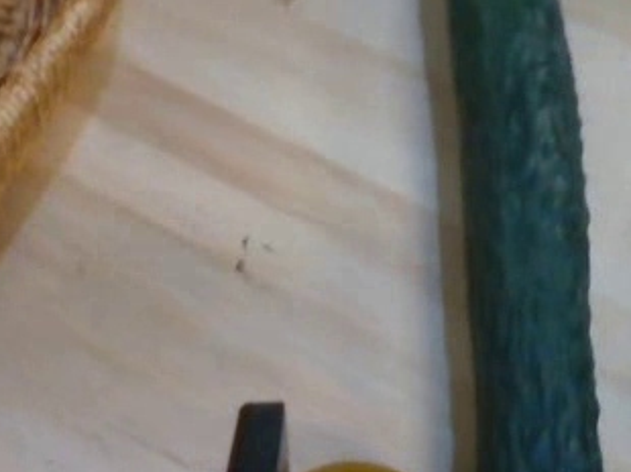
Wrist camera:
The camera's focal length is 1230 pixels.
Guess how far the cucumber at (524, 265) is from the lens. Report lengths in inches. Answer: 14.1in
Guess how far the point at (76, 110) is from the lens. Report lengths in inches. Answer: 16.2in
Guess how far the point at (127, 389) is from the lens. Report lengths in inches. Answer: 14.4in
